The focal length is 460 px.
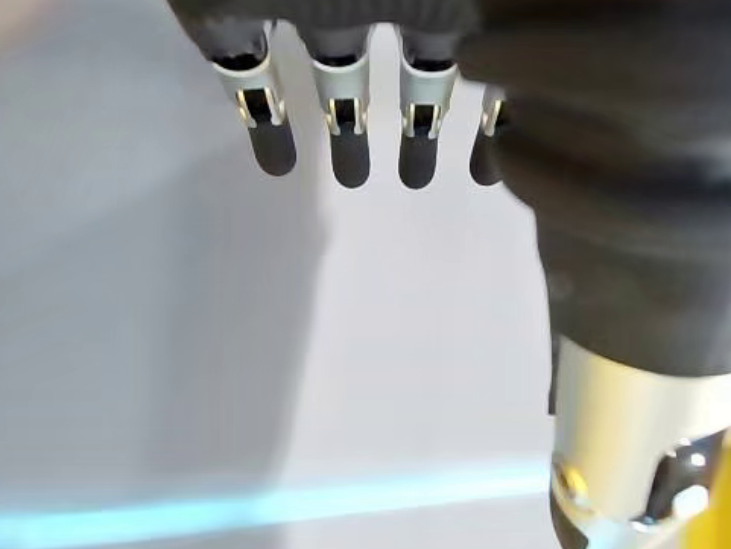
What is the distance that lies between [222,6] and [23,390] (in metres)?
0.541

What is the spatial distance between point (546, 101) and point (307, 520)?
0.609 meters

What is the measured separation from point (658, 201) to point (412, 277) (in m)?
0.585

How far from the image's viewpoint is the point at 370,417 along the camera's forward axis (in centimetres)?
61.2

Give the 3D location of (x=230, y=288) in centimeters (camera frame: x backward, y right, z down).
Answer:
(-57.7, -16.4, 1.7)

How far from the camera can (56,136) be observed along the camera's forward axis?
53.9 cm

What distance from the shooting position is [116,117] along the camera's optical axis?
560 mm

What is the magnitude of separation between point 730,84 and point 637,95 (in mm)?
21

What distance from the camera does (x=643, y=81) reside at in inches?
3.01

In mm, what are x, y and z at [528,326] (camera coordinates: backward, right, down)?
(-719, 265, 84)

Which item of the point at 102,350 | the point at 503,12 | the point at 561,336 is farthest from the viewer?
the point at 102,350

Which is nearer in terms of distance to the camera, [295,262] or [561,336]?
[561,336]

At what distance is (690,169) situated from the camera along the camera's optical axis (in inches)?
2.79

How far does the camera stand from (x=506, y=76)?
80 mm

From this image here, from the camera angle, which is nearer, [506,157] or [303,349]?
[506,157]

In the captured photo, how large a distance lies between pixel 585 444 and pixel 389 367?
1.542ft

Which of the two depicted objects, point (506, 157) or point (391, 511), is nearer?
point (506, 157)

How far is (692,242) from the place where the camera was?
0.244ft

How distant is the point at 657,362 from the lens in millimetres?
136

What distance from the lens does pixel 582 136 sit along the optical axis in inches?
3.17

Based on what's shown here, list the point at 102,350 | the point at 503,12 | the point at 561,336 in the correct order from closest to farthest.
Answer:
the point at 503,12 → the point at 561,336 → the point at 102,350

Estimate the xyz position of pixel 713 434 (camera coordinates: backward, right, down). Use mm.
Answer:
(-147, 121, 55)

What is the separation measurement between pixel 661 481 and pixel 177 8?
0.238 m
